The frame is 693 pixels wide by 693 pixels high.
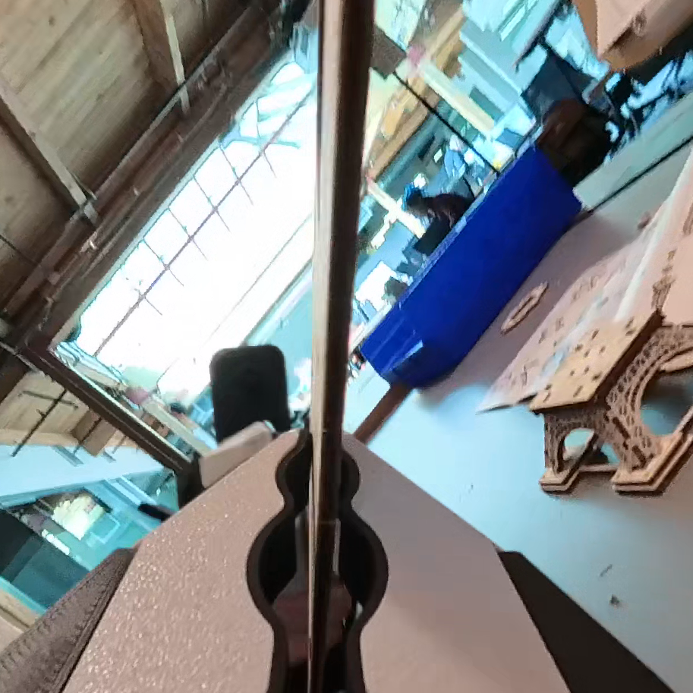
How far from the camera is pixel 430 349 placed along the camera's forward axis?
76.2cm

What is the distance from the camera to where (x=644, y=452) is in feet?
0.75

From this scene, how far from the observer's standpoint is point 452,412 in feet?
1.97

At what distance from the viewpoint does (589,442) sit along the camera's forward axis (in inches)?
11.28

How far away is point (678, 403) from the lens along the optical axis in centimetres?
26.1

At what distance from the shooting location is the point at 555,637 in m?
0.07

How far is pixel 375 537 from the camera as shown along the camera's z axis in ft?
0.30

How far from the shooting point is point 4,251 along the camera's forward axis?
16.505 ft
